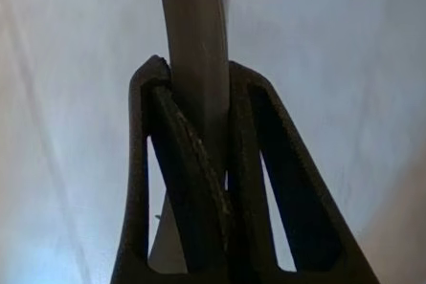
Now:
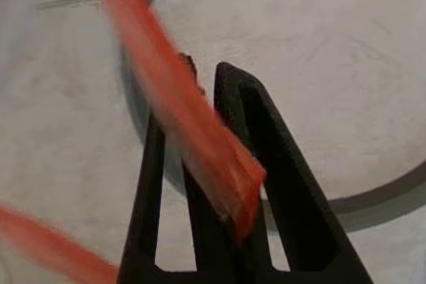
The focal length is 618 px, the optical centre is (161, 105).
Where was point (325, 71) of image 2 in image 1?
out of view
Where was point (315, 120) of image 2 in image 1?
out of view
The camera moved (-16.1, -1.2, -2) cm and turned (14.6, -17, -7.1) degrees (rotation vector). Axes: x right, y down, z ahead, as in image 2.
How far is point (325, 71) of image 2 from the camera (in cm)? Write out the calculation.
Same point in image 1: out of view, so can't triangulate
Depth ~ 38.2 cm
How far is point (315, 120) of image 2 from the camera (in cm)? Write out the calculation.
Same point in image 1: out of view, so can't triangulate
Depth ~ 39.7 cm
